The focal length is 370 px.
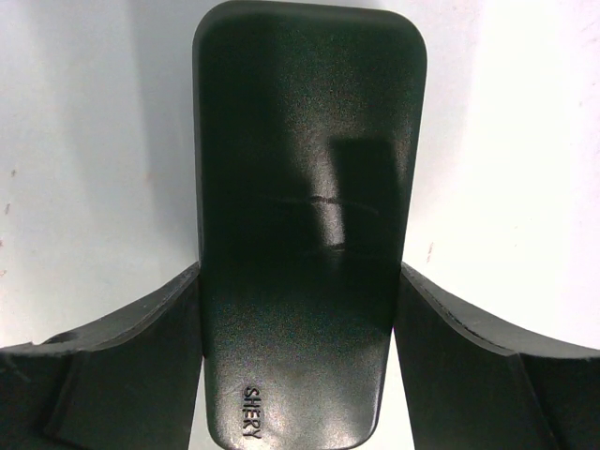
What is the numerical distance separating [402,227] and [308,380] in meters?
0.07

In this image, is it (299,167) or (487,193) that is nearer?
(299,167)

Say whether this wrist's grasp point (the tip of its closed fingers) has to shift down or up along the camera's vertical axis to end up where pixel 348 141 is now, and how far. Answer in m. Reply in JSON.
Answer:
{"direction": "up", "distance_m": 0.044}

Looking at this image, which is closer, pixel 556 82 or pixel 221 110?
pixel 221 110

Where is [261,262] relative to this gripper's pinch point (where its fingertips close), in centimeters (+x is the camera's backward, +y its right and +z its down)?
(2.4, -1.4, -0.5)

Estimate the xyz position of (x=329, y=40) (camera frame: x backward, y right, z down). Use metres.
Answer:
(-0.108, 0.007, -0.055)

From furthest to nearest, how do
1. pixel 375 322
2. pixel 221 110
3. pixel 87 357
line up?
pixel 375 322 → pixel 221 110 → pixel 87 357

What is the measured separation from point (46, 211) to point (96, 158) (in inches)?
1.16

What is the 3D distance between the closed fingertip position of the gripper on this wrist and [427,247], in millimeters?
57

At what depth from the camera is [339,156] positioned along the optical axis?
0.12 meters

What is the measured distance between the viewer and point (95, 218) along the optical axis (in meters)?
0.14

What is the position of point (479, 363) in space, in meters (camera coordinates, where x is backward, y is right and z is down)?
(-0.070, 0.034, 0.026)

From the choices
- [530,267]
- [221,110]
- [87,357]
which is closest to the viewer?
[87,357]

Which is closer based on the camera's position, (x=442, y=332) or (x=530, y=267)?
(x=442, y=332)

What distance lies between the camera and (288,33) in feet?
0.35

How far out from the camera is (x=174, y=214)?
0.14m

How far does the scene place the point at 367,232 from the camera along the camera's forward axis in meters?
0.13

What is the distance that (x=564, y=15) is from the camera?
0.447ft

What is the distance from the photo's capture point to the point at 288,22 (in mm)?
105

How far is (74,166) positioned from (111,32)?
50 millimetres

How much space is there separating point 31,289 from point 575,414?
0.588ft

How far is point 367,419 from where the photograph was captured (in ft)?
0.48

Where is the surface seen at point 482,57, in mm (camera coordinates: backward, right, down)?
(-138, 68, -65)

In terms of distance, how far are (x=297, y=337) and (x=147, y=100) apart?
0.10m

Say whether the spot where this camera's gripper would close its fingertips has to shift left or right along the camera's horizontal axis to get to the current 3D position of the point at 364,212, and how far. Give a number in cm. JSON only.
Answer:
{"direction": "right", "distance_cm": 2.1}

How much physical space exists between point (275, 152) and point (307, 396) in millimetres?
94

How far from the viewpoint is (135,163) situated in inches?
5.42
